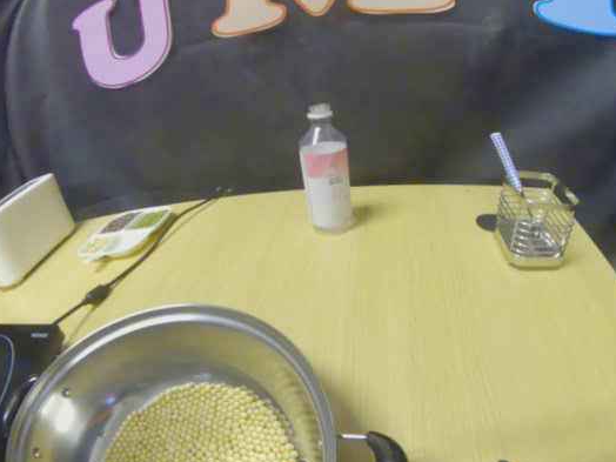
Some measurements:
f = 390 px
what depth is the point at (220, 211) at
No need to be exact. Tell me briefly. -> About 70 centimetres.
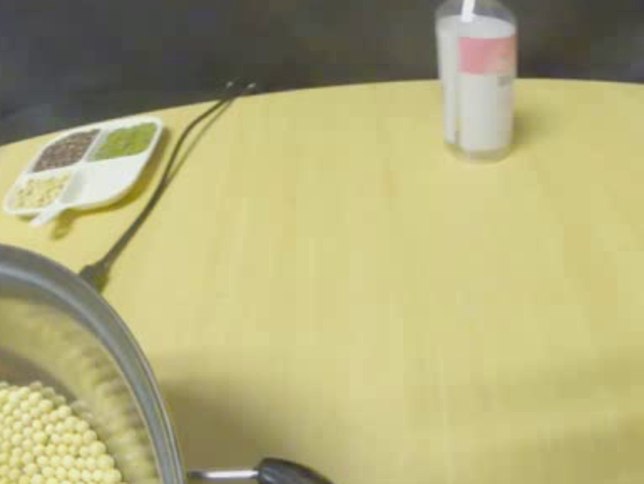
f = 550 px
what depth is the point at (52, 288) at
No need to be exact. Tell me briefly. -> About 17 centimetres.
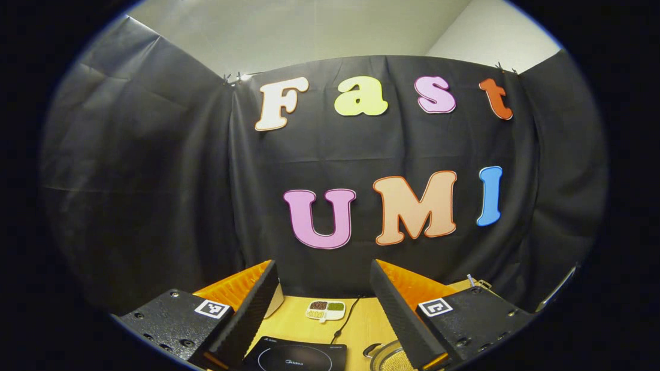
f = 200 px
what depth is the point at (253, 74) at
No need to be exact. Tell me briefly. -> About 108 centimetres.
